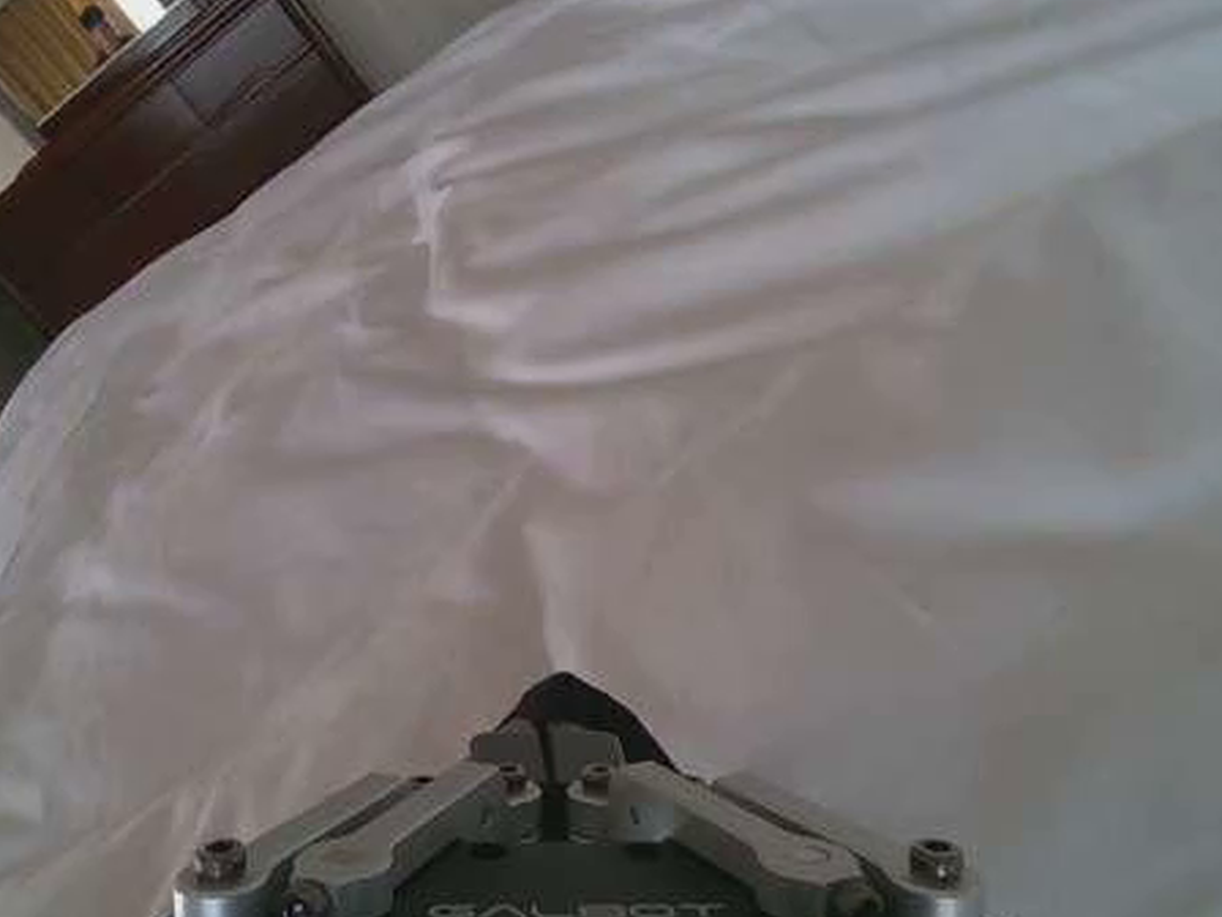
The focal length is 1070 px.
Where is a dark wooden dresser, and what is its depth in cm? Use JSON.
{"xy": [246, 85], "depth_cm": 283.0}
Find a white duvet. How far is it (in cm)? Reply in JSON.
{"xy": [830, 339], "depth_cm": 35.0}
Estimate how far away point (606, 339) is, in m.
0.46
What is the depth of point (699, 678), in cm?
27.5
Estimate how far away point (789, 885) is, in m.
0.12
